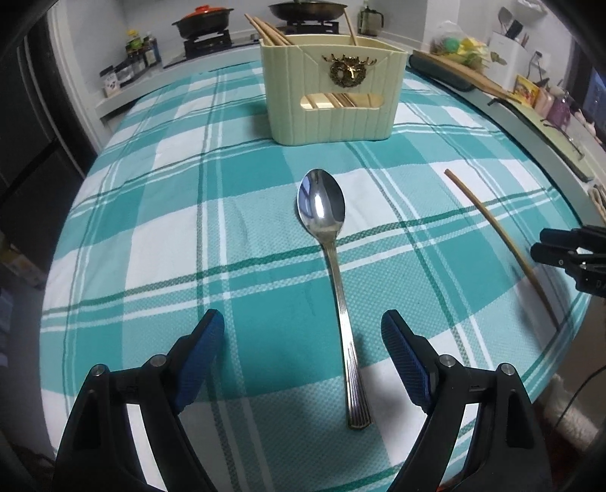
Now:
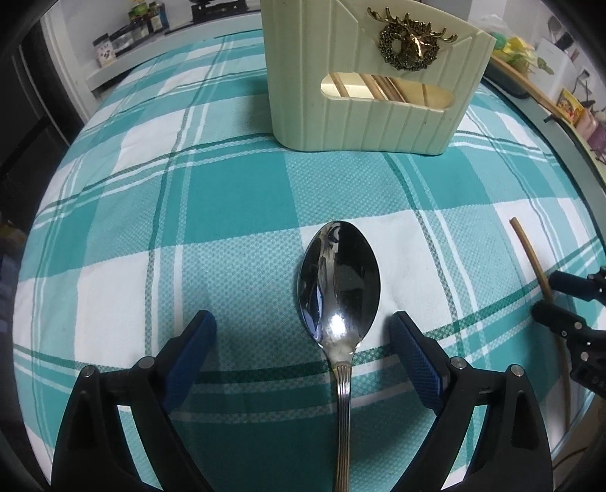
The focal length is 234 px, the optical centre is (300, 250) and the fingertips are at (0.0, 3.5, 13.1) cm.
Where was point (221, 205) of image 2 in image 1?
[245, 176]
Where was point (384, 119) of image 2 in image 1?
[341, 119]
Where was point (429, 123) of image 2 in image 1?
[371, 118]
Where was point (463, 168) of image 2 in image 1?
[404, 145]
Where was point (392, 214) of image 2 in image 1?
[350, 171]
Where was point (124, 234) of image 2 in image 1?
[174, 199]
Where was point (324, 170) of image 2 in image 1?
[307, 154]
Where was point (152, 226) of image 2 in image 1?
[197, 191]
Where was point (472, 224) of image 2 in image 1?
[410, 174]
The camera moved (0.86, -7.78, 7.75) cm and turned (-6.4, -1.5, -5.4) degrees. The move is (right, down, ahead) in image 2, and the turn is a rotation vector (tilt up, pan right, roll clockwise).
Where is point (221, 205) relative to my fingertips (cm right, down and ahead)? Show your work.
Match in image 1: (245, 176)
Lens distortion: too large to triangulate
Depth ≈ 14.4 cm
Right of the camera ≈ -5.1 cm
Down from the camera ≈ -2.9 cm
Offset = (right, down, depth) - fingertips = (-5.1, -2.9, 14.4) - (0.0, 3.5, 13.1) = (-5.1, -6.4, 1.3) cm
Would closing now pinch that exact spot? no
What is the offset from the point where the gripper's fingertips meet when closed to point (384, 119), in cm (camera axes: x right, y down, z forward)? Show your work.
Match in image 1: (341, 119)
Lens distortion: too large to triangulate
Depth ≈ 13.7 cm
Right of the camera ≈ 5.8 cm
Down from the camera ≈ -9.1 cm
Offset = (right, down, depth) - fingertips = (5.8, -9.1, 13.7) - (0.0, 3.5, 13.1) = (5.8, -12.6, 0.6) cm
Would closing now pinch that exact spot? no
